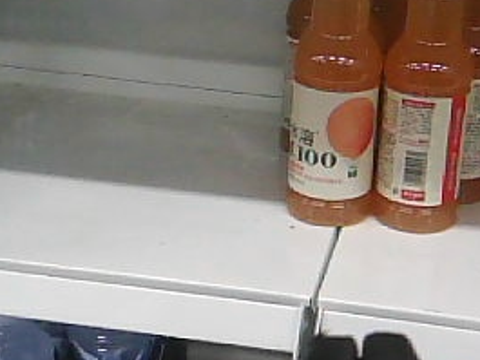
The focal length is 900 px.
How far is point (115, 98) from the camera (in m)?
0.875
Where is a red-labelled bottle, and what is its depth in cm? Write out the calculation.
Pixel: (428, 67)
Edges: (384, 88), (467, 95)
Size in pixels = √((467 - 384)² + (95 - 88)²) = 83 px
True size ≈ 5.8 cm
Distance from the camera = focal length · true size / size in pixels = 900 · 5.8 / 83 = 62.9 cm
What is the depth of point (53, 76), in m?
0.890
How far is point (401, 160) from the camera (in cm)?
63.6
